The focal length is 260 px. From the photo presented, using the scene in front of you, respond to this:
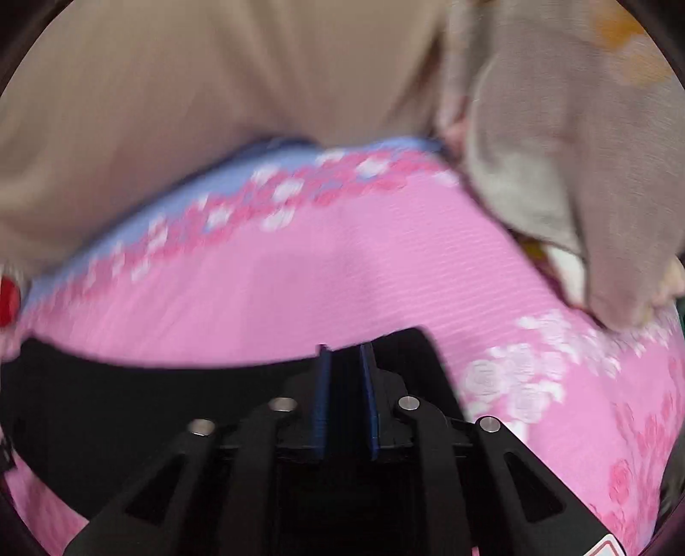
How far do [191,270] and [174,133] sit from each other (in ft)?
0.660

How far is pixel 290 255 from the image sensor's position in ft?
0.714

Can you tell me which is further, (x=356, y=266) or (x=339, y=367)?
(x=356, y=266)

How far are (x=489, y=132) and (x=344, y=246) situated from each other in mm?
183

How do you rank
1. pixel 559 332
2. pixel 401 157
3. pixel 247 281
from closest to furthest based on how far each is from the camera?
pixel 559 332 → pixel 247 281 → pixel 401 157

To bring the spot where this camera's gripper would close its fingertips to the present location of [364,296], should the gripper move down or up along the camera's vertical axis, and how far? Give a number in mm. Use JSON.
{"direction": "up", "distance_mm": 31}

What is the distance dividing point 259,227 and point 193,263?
0.077 m

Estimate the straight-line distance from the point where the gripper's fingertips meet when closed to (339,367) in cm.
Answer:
1.2

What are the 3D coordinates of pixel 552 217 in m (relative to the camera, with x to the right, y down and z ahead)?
(0.193, -0.065, 0.183)

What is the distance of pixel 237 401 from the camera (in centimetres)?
13.6

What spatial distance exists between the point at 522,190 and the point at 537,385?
173 mm

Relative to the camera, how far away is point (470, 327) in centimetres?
15.5

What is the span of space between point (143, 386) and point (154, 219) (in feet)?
0.922

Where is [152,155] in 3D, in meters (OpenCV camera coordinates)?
(-0.265, -0.183, 0.259)

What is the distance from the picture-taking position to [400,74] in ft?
0.770

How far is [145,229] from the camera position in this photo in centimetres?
30.7

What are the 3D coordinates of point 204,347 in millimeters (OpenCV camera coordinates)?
(-101, 43, 169)

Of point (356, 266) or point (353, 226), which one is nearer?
point (356, 266)

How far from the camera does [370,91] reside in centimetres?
25.4

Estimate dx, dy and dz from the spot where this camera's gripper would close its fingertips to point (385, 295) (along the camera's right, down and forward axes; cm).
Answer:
(2.7, -3.2, 5.0)

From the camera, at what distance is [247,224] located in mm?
259

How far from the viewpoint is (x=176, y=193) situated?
0.341 meters

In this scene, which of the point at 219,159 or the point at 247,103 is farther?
the point at 219,159

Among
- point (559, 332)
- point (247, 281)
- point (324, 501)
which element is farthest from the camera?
point (247, 281)

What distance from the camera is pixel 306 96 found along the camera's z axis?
25.4 centimetres

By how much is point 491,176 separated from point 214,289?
27.3 cm

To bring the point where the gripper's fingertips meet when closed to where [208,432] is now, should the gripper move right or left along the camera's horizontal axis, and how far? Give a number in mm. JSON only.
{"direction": "left", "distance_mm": 41}
